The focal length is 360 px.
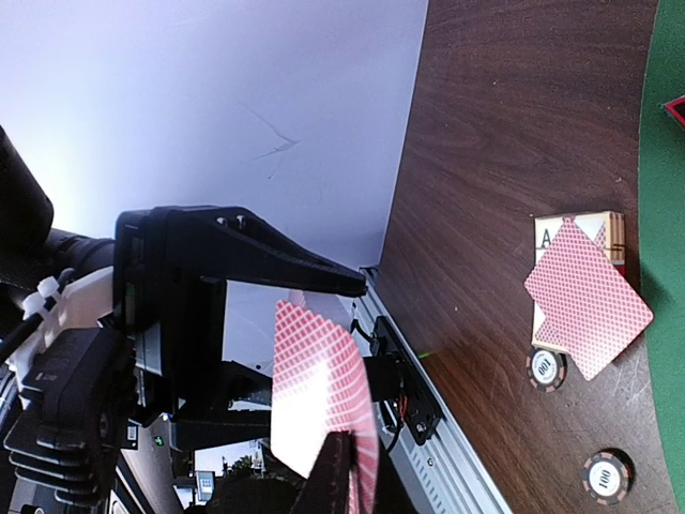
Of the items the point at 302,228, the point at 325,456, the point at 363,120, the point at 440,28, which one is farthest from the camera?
the point at 302,228

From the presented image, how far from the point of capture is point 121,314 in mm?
129

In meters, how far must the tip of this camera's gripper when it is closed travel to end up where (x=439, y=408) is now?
0.330

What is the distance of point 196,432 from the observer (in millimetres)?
137

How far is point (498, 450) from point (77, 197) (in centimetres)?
65.2

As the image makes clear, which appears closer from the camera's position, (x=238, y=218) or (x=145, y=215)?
(x=145, y=215)

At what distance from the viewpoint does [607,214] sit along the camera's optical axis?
17.8 cm

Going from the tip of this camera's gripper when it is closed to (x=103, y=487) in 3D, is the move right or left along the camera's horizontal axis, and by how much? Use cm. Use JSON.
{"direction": "left", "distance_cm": 6.4}

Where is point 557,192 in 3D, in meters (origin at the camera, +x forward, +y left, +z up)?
(0.237, -0.156, 0.046)

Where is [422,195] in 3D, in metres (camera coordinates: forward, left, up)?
(0.436, -0.091, 0.072)

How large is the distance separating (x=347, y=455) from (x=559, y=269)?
0.199m

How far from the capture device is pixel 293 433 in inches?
4.55

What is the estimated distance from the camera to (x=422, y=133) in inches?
17.08

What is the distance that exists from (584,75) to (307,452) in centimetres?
28.1

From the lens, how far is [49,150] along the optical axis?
16.07 inches

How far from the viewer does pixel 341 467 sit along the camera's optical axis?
7.2 centimetres

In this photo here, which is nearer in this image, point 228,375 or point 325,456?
point 325,456

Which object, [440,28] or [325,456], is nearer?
[325,456]

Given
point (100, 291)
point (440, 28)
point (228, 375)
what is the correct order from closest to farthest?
point (100, 291), point (228, 375), point (440, 28)

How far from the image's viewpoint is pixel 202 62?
0.414 metres

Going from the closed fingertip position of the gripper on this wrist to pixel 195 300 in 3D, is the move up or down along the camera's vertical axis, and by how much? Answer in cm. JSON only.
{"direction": "up", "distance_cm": 3.4}

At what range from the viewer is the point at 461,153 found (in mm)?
355

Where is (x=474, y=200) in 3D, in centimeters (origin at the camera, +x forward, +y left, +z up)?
(33.6, -12.3, 5.2)

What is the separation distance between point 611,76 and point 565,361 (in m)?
0.203

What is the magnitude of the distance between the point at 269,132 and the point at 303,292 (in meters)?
0.394

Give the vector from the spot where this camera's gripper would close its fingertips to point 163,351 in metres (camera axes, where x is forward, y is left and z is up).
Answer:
(0.038, 0.076, 0.015)

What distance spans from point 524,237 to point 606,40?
168 mm
